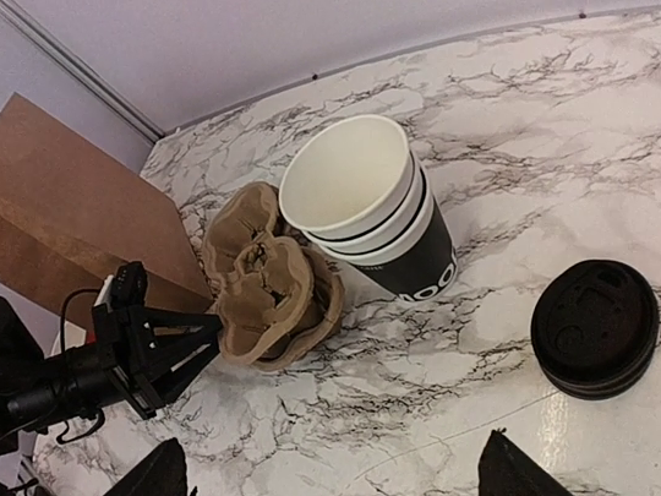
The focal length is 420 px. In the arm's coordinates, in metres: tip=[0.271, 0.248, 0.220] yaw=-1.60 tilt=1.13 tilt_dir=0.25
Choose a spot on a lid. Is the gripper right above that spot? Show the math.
Lid: at (596, 321)
Spot straight below the gripper: (489, 478)
Offset right in the image ≈ 0.090 m
Offset up in the image ≈ 0.078 m
Image right, in the arm's axes = (cos(yaw), sin(yaw)) = (cos(-1.60), sin(-1.60)) = (-0.029, -1.000)
Image up, in the arm's axes = (-sin(yaw), cos(yaw)) = (1.000, -0.029)
Move = offset right * image right + offset up * image up = 0.090 * (-0.029, -1.000) + 0.078 * (1.000, -0.029) = (0.075, -0.092) m
Goal = tip + move = (0.271, 0.248) + (0.075, -0.092) = (0.346, 0.156) m
Length of the move = sqrt(0.075^2 + (-0.092)^2) = 0.119 m
Lined up (within 0.02 m)? 0.119 >= 0.02, so no
